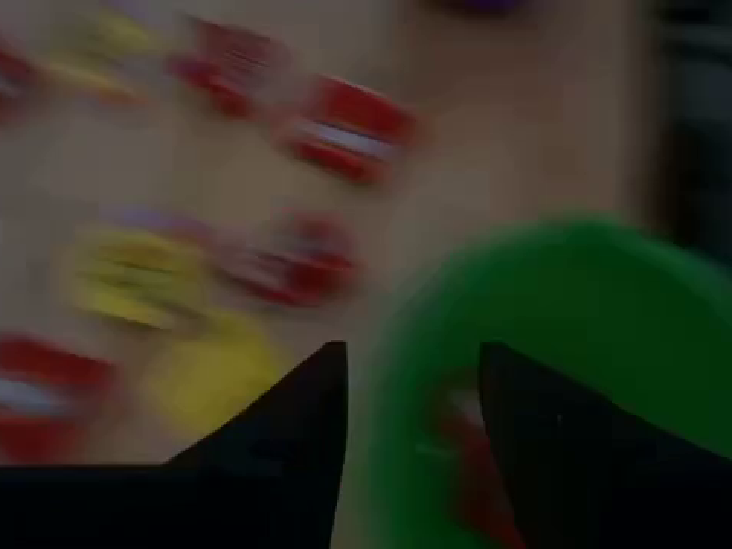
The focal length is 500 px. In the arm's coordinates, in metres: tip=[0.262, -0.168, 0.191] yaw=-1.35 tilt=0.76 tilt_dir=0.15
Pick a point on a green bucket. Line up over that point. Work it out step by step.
Green bucket: at (597, 298)
Spot straight below the gripper: (388, 411)
Error right in the image ≈ 0.087 m
Error up in the image ≈ 0.047 m
Image right, in the arm's axes = (cos(yaw), sin(yaw)) = (cos(-1.35), sin(-1.35)) = (0.219, -0.976)
Image up, in the arm's axes = (-sin(yaw), cos(yaw)) = (0.976, 0.219)
Move = error right × image right + error up × image up = 0.087 × (0.219, -0.976) + 0.047 × (0.976, 0.219) = (0.065, -0.075) m
Goal = tip + move = (0.262, -0.168) + (0.065, -0.075) = (0.327, -0.243) m
Length of the move = √(0.065² + (-0.075)²) = 0.099 m
Lined up already (within 0.02 m)? 0.099 ≥ 0.02, so no
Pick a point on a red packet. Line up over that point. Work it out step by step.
Red packet: at (348, 134)
Spot straight below the gripper: (388, 411)
Error right in the image ≈ -0.016 m
Error up in the image ≈ 0.208 m
Image right, in the arm's axes = (cos(yaw), sin(yaw)) = (cos(-1.35), sin(-1.35)) = (0.219, -0.976)
Image up, in the arm's axes = (-sin(yaw), cos(yaw)) = (0.976, 0.219)
Move = error right × image right + error up × image up = -0.016 × (0.219, -0.976) + 0.208 × (0.976, 0.219) = (0.200, 0.061) m
Goal = tip + move = (0.262, -0.168) + (0.200, 0.061) = (0.462, -0.107) m
Length of the move = √(0.200² + 0.061²) = 0.209 m
Lined up already (within 0.02 m)? 0.209 ≥ 0.02, so no
